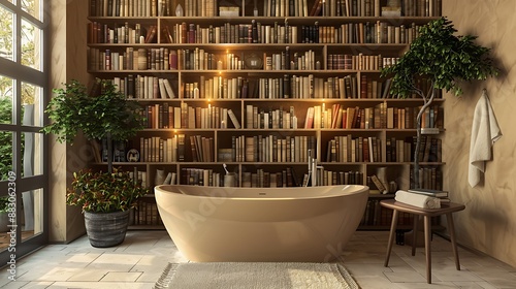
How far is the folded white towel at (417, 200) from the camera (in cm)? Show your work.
Edges: (395, 196), (440, 204)
True size ≈ 35.9 cm
Apparent size = √((440 − 395)² + (204 − 196)²) = 46 px
Focal length ≈ 380 px
Distance from the camera = focal length × true size / apparent size = 380 × 35.9 / 46 = 296.6 cm
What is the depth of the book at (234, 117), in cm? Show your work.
Edges: (228, 109), (238, 129)
True size ≈ 25.1 cm
Apparent size = √((238 − 228)² + (129 − 109)²) = 22 px
Distance from the camera = focal length × true size / apparent size = 380 × 25.1 / 22 = 433.5 cm
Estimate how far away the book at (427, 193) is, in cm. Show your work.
Edges: (407, 190), (448, 195)
True size ≈ 33.0 cm
Apparent size = √((448 − 407)² + (195 − 190)²) = 41 px
Distance from the camera = focal length × true size / apparent size = 380 × 33.0 / 41 = 305.9 cm
